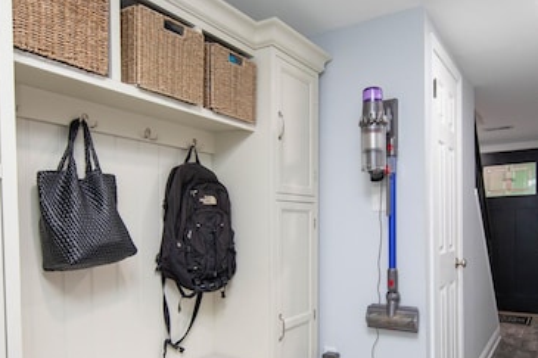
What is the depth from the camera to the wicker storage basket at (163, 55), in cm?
156.7
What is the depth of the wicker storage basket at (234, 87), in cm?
188.6
